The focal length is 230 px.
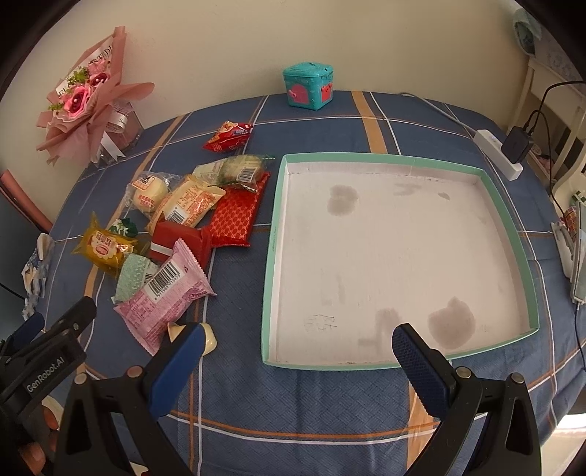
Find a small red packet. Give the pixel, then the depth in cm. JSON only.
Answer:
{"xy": [229, 136], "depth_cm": 27.6}

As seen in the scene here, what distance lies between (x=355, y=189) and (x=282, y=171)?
3.53 inches

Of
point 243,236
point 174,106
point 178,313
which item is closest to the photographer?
point 178,313

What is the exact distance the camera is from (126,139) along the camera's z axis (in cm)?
39.6

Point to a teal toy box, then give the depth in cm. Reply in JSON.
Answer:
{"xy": [308, 84], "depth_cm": 31.2}

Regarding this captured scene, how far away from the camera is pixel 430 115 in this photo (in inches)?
13.26

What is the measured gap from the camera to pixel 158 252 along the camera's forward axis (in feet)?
0.68

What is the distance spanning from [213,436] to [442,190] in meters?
0.38

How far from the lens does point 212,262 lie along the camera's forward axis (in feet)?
0.77

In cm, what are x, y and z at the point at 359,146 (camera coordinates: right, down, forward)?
(9.2, -16.4, 29.3)

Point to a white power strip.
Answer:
[498,154]

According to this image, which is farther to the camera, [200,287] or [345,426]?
[200,287]

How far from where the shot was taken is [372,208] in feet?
0.79

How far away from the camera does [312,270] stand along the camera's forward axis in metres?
0.22

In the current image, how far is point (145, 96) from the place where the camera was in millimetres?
299

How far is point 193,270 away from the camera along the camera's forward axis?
0.648 feet

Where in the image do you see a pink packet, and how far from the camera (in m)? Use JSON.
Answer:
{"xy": [167, 293], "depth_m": 0.176}

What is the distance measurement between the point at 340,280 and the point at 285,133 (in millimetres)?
258

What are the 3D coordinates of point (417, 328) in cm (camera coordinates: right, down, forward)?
(11.1, 6.4, 17.8)

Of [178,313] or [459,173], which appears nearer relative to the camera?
[178,313]

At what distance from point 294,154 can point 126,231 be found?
10.00 inches
